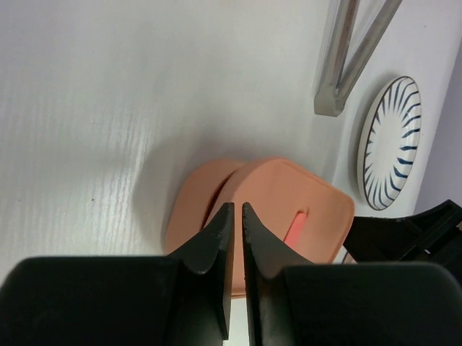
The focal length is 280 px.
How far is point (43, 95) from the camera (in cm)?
14.5
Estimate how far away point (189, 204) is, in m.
0.19
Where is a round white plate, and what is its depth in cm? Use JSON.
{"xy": [390, 137], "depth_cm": 43.5}
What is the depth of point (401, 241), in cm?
26.4
